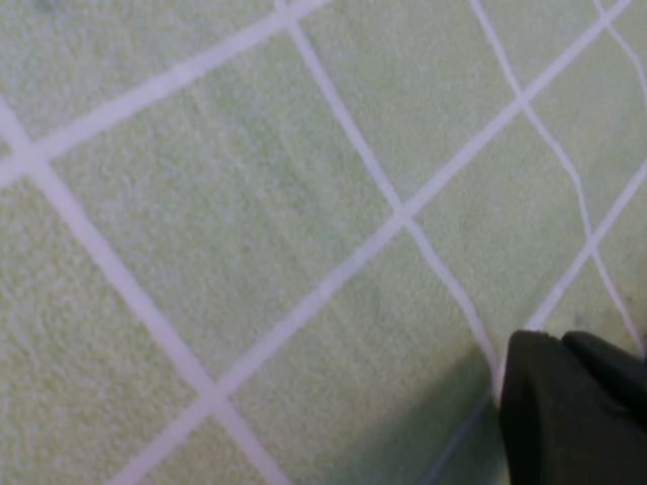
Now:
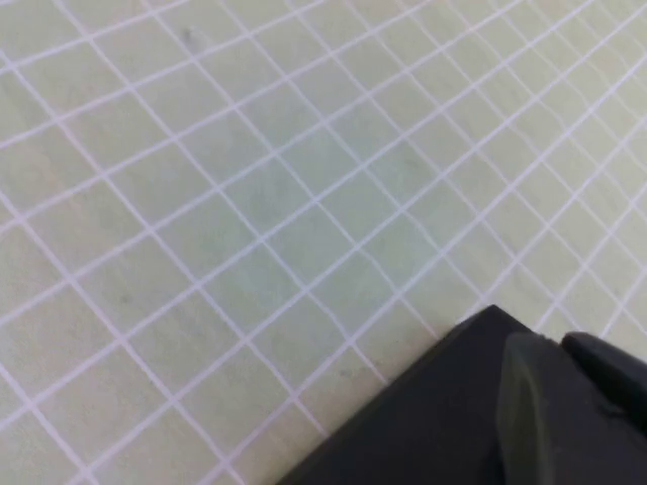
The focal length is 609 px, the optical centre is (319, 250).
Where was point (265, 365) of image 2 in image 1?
[438, 288]
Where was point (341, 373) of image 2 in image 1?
[570, 316]
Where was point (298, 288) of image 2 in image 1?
[509, 91]
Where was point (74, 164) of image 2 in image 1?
out of view
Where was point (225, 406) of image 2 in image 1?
[345, 407]
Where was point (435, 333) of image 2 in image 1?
out of view
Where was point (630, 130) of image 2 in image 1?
out of view
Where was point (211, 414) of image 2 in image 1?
[309, 434]
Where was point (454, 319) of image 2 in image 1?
out of view
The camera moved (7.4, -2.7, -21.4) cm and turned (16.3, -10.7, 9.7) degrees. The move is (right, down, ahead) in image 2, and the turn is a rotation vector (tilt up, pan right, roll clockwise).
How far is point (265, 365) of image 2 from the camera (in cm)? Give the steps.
In image 1: (438, 288)
Lens distortion: small
Corrected for the turn = (438, 288) rotated by (-16.3, 10.7, -9.7) degrees = (594, 443)
Disparity in x = 594 - 265 = 329 px
Pixels from centre = 594 - 319 = 275 px
Depth = (focal length · move right - pixels from centre · move ahead) / disparity = (609 · 7.4 - 275 · (-21.4)) / 329 = (4506.6 - (-5885)) / 329 = 10391.6 / 329 = 31.6 cm
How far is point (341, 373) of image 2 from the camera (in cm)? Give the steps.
In image 1: (570, 316)
Lens distortion: small
Corrected for the turn = (570, 316) rotated by (-16.3, 10.7, -9.7) degrees = (766, 456)
Disparity in x = 766 - 341 = 425 px
Pixels from centre = 766 - 319 = 447 px
Depth = (focal length · move right - pixels from centre · move ahead) / disparity = (609 · 7.4 - 447 · (-21.4)) / 425 = (4506.6 - (-9565.8)) / 425 = 14072.4 / 425 = 33.1 cm
